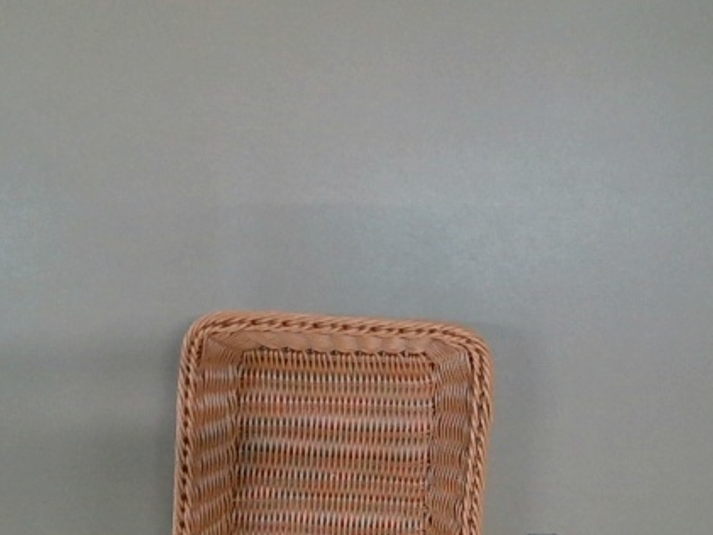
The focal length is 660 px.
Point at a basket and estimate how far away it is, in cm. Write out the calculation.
Position in the image: (334, 430)
Opposite edges: (175, 511), (480, 524)
Size in the image = √((480 - 175)² + (524 - 511)²) = 305 px
True size ≈ 24.2 cm
Distance = focal length · true size / size in the image = 660 · 24.2 / 305 = 52.4 cm
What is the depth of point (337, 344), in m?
0.55
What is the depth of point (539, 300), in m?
0.57
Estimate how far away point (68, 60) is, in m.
0.56
